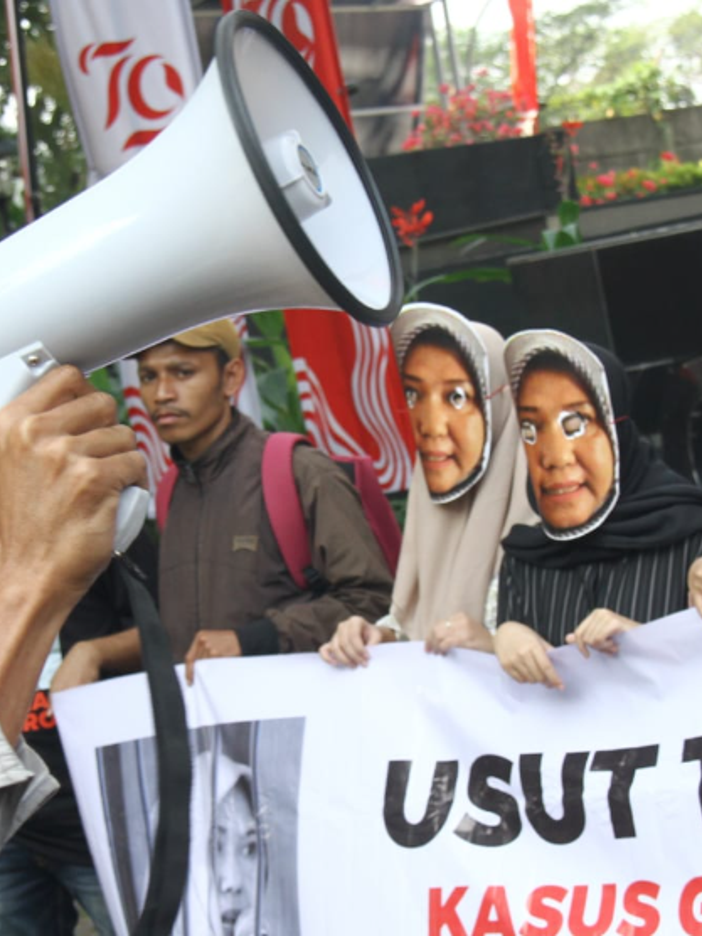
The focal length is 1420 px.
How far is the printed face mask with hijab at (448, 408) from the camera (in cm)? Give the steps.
Edges: (420, 341), (453, 490)
True size ≈ 37.1 cm
Size in the image = sqrt((453 - 420)^2 + (490 - 341)^2) = 153 px
Distance from the camera = focal length * true size / size in the image = 1420 * 37.1 / 153 = 344.3 cm
